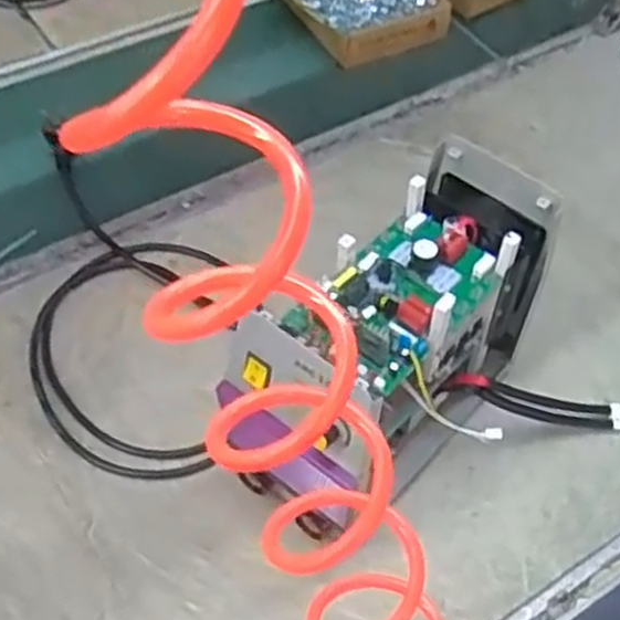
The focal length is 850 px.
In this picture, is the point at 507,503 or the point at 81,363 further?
the point at 81,363

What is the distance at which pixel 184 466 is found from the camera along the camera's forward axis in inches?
33.11

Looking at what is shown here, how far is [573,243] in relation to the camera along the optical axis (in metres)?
1.03

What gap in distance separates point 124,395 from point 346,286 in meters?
0.31

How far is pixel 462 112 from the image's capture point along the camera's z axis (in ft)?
3.87

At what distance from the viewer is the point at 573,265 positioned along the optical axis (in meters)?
1.01

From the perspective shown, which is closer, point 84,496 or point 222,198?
point 84,496

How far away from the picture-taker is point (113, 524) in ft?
2.65

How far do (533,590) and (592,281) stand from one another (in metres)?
0.40

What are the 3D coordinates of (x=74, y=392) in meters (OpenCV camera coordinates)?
(-0.246, 0.089, 0.904)

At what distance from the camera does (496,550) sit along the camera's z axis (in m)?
0.79

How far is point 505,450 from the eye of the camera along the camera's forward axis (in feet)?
2.79

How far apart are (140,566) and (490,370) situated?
41.1 centimetres

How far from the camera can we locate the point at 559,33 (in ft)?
4.24

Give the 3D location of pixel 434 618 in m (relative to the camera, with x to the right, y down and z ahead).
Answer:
(0.073, 0.181, 0.479)

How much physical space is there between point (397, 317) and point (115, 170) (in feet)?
1.59

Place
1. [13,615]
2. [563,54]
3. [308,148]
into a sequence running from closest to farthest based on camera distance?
[13,615] < [308,148] < [563,54]

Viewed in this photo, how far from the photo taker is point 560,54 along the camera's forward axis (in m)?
1.26

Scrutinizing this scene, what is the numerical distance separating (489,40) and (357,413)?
1.03m

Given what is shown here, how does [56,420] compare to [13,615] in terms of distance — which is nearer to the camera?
[13,615]

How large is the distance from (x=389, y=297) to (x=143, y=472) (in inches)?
12.08

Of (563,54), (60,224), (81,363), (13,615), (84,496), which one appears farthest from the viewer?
(563,54)

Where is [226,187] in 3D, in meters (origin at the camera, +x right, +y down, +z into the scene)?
(-0.101, -0.147, 1.076)
